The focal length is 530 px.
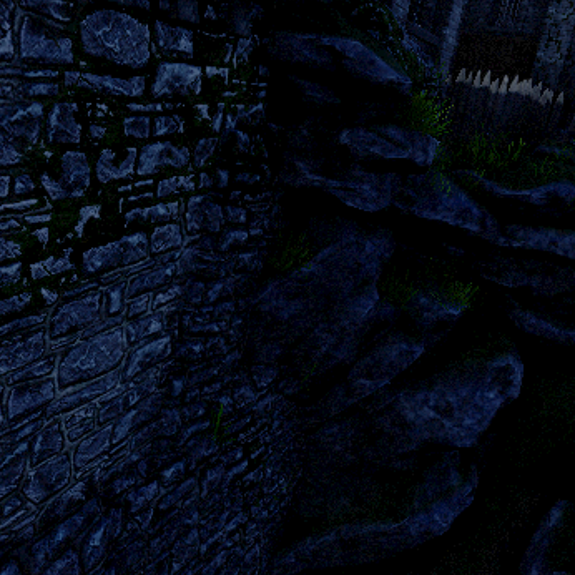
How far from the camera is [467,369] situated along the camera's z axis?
1121 centimetres

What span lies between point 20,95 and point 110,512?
18.0 ft

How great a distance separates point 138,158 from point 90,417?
3.20m

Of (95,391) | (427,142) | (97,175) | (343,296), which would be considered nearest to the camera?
(97,175)

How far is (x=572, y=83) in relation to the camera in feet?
57.6

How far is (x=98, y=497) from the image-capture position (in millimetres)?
7441

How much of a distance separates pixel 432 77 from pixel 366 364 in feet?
22.4

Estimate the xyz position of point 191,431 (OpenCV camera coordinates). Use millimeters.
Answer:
(-1431, 2113, 8511)

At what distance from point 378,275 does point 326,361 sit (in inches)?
79.4

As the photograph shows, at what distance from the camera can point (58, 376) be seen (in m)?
6.12

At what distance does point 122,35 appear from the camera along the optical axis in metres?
5.12

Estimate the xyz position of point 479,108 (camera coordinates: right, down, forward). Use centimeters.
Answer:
(556, -519, 1459)

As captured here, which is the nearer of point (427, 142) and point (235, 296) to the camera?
point (235, 296)

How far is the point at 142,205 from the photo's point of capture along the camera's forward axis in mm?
6221

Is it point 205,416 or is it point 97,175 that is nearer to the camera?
point 97,175

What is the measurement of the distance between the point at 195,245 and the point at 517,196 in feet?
25.8

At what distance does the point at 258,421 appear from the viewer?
383 inches

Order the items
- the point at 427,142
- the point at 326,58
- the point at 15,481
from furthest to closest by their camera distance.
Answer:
1. the point at 427,142
2. the point at 326,58
3. the point at 15,481

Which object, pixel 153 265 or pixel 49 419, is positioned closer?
pixel 49 419

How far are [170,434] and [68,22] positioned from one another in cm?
572

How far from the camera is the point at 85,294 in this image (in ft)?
19.7

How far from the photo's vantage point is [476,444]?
1156cm

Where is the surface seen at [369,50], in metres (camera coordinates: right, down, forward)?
(1.21, -3.49, 7.37)
